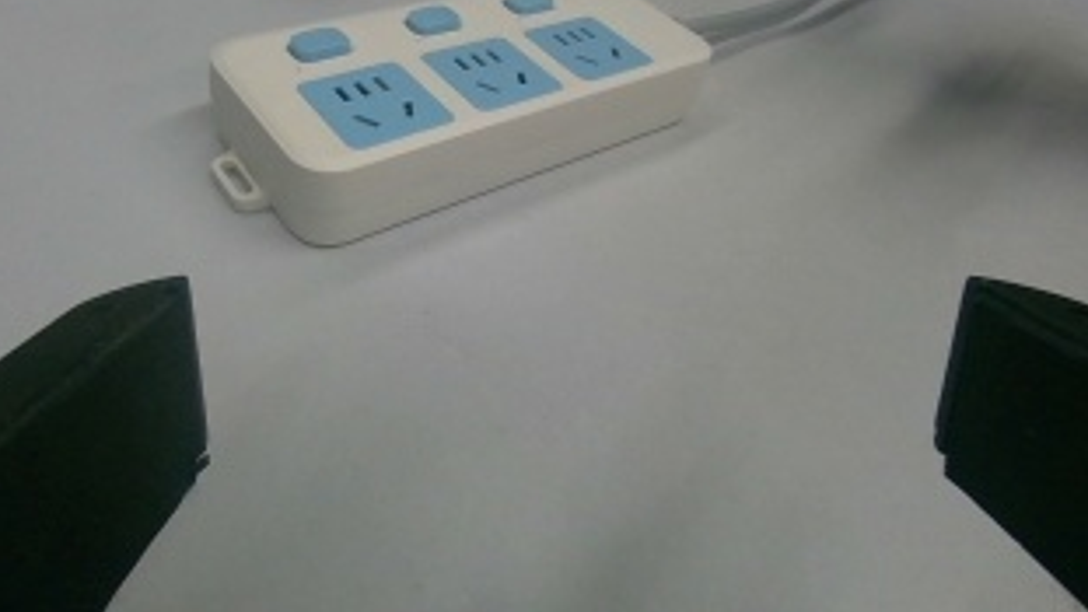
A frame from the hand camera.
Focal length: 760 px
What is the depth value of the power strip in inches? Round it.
9 in.

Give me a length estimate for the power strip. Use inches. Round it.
7 in.

